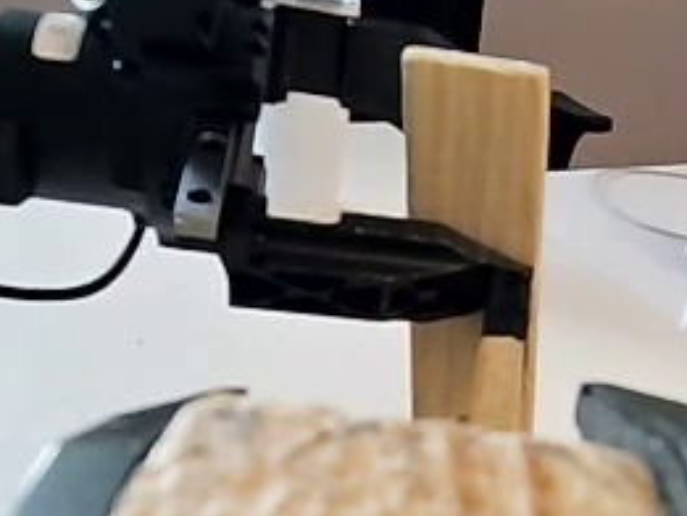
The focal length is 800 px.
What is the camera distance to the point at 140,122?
0.22 metres

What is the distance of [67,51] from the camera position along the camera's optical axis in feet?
0.71

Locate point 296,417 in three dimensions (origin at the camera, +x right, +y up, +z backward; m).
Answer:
(-0.005, -0.015, -0.076)

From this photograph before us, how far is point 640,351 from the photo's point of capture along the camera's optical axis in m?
0.54

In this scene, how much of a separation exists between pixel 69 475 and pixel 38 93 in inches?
6.55

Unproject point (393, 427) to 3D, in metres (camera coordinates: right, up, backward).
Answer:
(0.005, -0.017, -0.076)

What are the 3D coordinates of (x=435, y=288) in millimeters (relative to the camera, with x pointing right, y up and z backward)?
(25, -8, -216)

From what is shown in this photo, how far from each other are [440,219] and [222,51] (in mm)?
71

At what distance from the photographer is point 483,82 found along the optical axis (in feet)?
0.70

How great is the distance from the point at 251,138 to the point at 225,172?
0.01 m

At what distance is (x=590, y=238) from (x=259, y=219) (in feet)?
1.86

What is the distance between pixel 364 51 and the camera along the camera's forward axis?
253mm

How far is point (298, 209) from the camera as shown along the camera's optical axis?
0.727 feet

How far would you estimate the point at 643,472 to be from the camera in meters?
0.07

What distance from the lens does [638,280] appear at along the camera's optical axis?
2.152 ft

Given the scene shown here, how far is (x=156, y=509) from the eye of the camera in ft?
0.22

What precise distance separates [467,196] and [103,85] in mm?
98
